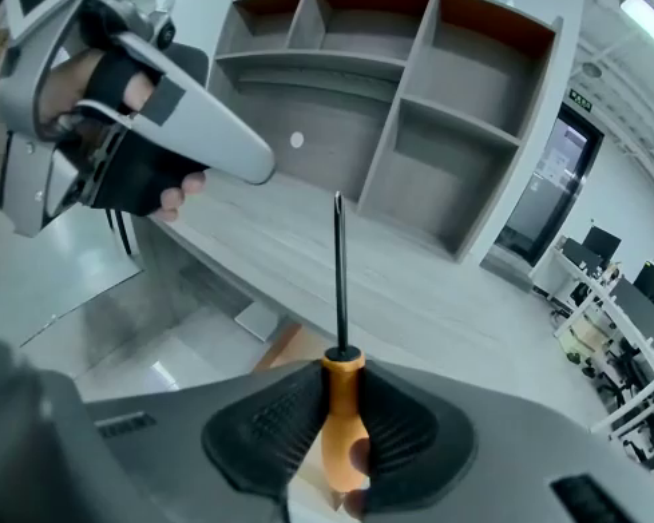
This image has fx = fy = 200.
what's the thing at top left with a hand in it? It's a grey and black hand-held gripper device, strapped to someone's hand.
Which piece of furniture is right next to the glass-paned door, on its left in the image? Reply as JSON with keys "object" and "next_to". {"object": "grey shelving unit", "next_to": "glass-paned door"}
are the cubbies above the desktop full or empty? They look empty.
Estimate the true distance between the screwdriver seen at column 344, row 417 and the surface at column 257, row 294. Tell me briefly. ~14.6 cm
How far back from the lens is the screwdriver seen at column 344, row 417? Tell me briefly. About 9.9 cm.
